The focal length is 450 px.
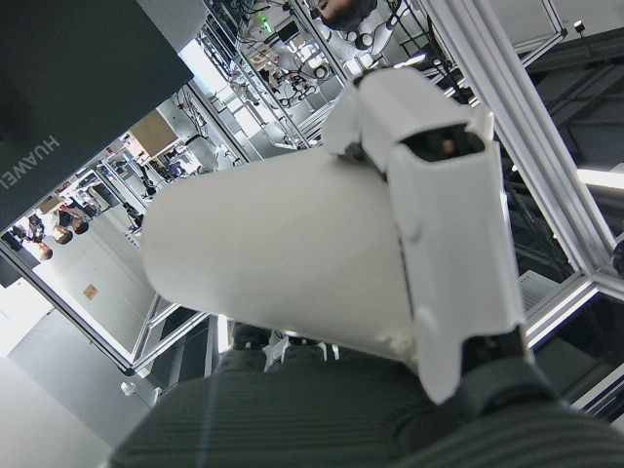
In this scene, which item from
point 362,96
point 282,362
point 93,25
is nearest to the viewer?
point 362,96

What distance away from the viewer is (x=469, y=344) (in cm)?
9.4

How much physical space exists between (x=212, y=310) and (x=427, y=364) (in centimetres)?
9.0

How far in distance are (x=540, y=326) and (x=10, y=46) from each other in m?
0.87

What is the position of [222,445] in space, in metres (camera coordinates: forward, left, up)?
(0.091, 0.018, -0.042)

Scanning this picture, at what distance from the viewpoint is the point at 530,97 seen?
0.59 m

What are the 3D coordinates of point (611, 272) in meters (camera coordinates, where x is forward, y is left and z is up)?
(0.677, -0.449, -0.053)

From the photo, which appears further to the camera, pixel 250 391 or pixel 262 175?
pixel 262 175

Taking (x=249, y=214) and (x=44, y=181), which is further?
(x=44, y=181)

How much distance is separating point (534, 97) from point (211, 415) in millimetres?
622

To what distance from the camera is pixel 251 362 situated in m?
0.15

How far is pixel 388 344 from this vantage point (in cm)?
12.6

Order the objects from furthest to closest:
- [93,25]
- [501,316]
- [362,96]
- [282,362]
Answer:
[93,25], [282,362], [362,96], [501,316]

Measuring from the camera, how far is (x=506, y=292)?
0.09m

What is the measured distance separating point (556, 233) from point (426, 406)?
66.9 cm

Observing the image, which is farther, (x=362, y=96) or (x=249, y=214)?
(x=249, y=214)

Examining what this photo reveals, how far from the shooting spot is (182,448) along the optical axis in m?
0.09

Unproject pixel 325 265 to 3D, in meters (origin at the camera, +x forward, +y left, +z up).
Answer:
(0.128, -0.003, -0.008)

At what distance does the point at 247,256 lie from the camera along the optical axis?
0.14 metres

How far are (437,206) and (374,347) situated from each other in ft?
0.17

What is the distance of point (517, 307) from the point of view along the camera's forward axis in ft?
0.31

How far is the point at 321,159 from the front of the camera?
5.50 inches

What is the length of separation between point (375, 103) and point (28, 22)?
0.69 metres
